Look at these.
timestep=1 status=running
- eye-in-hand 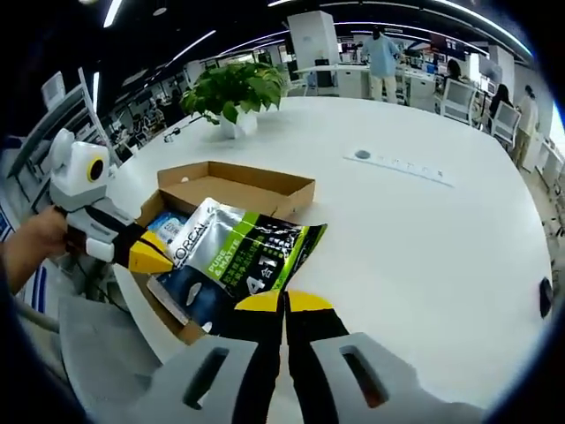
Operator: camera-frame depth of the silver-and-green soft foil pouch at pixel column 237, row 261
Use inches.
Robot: 6.1 inches
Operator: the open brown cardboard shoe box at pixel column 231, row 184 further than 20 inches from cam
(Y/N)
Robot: N
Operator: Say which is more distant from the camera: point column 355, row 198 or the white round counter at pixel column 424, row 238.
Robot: Point column 355, row 198
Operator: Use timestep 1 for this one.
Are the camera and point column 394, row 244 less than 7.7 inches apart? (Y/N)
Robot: N
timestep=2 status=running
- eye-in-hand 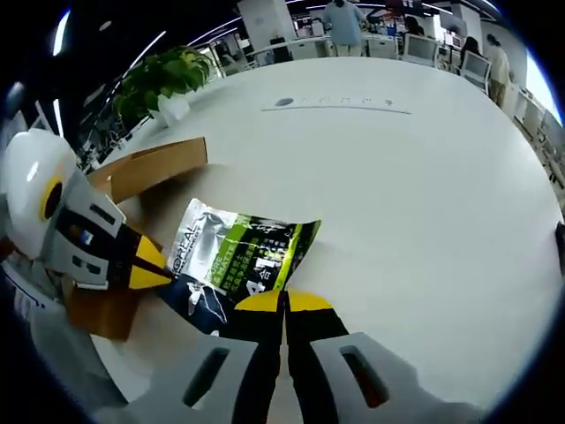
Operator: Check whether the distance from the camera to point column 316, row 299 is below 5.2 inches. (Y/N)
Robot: Y
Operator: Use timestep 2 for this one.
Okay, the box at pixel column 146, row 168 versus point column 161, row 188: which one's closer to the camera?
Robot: The box at pixel column 146, row 168
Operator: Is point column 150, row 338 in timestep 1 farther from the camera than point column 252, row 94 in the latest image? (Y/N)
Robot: N
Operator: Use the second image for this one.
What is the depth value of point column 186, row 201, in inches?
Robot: 9.2 inches
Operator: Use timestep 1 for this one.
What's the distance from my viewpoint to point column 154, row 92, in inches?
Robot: 166.8 inches
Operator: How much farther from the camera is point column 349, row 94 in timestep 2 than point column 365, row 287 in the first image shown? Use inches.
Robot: 3.6 inches
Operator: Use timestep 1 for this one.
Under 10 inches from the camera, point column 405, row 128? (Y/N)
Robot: N
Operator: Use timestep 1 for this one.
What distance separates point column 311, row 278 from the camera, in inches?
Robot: 9.7 inches
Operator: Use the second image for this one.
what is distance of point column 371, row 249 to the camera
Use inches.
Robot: 5.4 inches
